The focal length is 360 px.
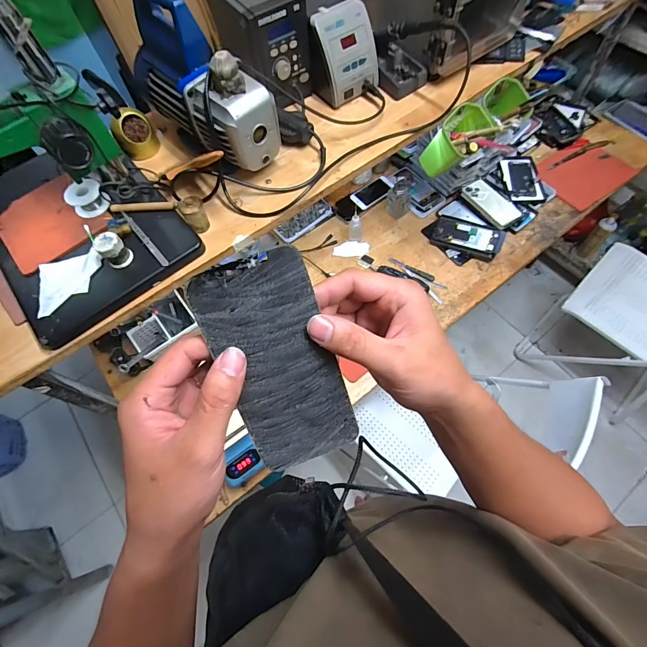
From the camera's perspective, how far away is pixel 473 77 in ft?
2.228

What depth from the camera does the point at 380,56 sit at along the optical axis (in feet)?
2.145

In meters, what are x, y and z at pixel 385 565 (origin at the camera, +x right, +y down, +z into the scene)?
(0.051, 0.198, 0.293)

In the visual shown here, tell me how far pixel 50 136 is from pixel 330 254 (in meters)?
0.676

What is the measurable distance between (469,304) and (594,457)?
3.324 ft

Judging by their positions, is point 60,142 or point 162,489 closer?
point 162,489

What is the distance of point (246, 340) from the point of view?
0.231 meters

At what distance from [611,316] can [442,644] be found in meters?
1.297

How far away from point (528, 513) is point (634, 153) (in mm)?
1183

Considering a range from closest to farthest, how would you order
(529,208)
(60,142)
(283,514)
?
(283,514) → (60,142) → (529,208)

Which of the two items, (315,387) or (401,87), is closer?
(315,387)

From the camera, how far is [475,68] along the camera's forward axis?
2.231 ft

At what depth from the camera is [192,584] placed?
27.0cm

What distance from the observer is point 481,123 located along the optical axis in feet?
2.283

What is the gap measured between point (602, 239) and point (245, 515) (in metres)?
1.659

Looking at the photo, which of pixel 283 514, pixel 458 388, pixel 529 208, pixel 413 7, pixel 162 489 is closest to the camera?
pixel 162 489

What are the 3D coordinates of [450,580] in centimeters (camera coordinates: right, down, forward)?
(10.6, 21.4, 29.8)

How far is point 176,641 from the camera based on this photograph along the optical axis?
0.263m

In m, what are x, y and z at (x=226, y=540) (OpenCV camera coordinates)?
(-0.100, 0.225, 0.370)

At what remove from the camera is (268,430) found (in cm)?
25.8

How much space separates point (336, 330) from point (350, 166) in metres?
0.468

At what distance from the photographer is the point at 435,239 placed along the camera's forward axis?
0.989 metres

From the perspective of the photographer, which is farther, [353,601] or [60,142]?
[60,142]
